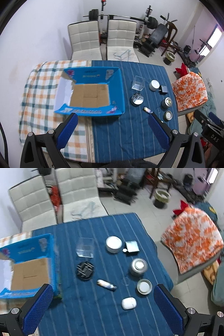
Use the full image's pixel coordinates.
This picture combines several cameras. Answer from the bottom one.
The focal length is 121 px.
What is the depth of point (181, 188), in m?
2.123
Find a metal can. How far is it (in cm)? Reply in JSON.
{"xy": [139, 267], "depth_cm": 46.4}
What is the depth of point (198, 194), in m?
1.894
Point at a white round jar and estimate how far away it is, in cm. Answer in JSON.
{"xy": [113, 244], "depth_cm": 53.4}
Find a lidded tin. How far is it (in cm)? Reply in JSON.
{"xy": [144, 286], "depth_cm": 45.2}
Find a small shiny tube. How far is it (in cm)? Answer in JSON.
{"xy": [107, 284], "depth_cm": 47.0}
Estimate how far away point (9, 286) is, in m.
0.445
